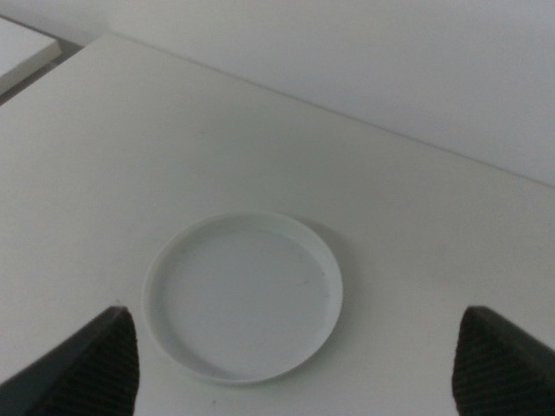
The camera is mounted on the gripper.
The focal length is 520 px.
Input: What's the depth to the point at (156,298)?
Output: It's roughly 512 mm from the lens.
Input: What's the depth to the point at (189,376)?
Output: It's roughly 463 mm from the lens.
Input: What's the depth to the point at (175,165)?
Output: It's roughly 635 mm from the lens.
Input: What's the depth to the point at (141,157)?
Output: It's roughly 647 mm from the lens.
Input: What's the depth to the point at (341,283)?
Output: It's roughly 500 mm from the lens.
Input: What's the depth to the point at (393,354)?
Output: It's roughly 475 mm from the lens.
